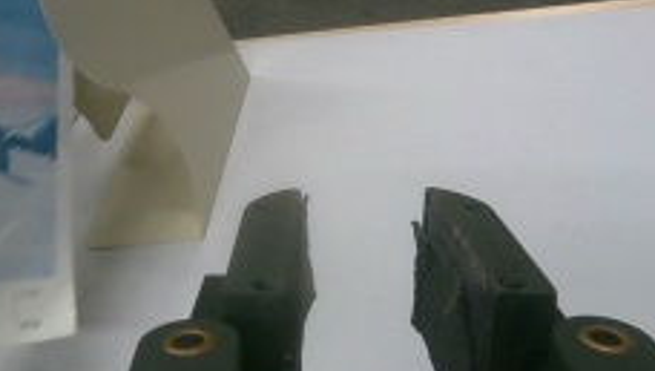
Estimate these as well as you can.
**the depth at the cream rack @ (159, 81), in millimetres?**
323

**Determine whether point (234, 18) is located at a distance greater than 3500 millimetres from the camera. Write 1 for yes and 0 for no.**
0

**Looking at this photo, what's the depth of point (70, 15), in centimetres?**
26.3

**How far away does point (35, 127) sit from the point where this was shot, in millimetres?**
257

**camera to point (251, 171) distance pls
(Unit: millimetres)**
372

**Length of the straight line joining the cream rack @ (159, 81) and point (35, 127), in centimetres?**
8.0

